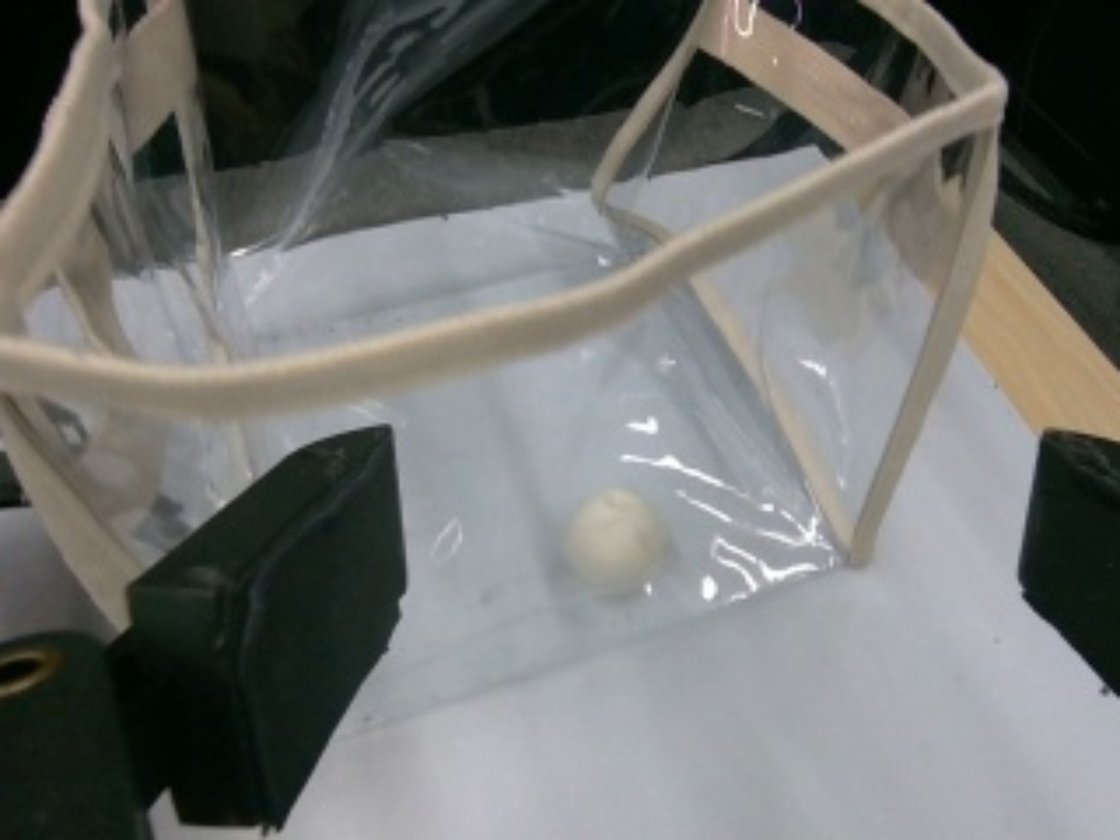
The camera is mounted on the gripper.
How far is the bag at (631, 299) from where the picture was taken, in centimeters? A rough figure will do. It's 13 cm away.
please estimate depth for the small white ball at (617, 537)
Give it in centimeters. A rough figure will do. Looks like 33 cm.
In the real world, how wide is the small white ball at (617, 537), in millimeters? 43 mm wide.
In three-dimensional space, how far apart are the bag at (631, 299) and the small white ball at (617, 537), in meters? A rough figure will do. Somewhere around 0.21 m.
